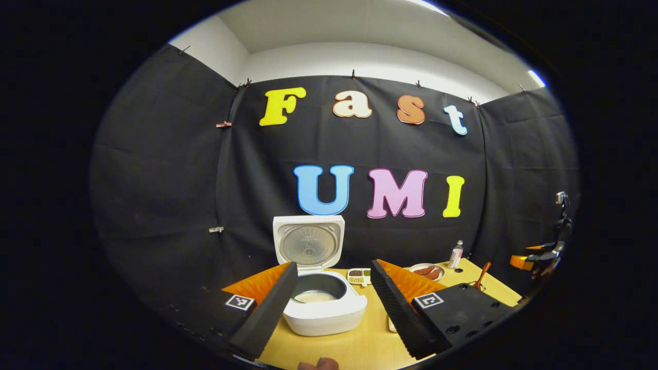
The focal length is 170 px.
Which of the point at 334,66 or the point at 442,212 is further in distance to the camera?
the point at 334,66

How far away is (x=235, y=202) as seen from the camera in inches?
35.46

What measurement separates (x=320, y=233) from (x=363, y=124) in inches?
29.08

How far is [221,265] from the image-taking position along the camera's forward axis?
0.786 m

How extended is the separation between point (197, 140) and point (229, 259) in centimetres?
87.0

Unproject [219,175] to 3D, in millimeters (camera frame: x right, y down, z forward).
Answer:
(-690, -91, 868)

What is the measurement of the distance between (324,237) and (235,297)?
0.500 m

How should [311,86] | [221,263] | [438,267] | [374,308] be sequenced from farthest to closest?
[311,86], [221,263], [438,267], [374,308]

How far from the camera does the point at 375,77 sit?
0.876 meters

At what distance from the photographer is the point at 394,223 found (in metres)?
0.864

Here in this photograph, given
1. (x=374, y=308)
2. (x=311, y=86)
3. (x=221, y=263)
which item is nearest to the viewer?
(x=374, y=308)

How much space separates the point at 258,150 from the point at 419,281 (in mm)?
1029

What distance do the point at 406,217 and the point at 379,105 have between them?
78.4 cm

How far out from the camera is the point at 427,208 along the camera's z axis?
2.768 feet

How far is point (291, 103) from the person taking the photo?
910 mm

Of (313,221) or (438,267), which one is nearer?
(313,221)

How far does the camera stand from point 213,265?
710mm

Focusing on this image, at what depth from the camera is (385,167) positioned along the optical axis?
0.869 meters

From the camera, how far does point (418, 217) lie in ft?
2.789

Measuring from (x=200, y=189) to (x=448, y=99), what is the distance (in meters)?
1.784

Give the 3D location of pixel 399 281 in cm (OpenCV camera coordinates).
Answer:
(5.1, 7.7, 9.4)

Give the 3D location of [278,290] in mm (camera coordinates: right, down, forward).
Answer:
(-34, 78, 87)

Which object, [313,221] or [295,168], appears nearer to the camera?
[313,221]
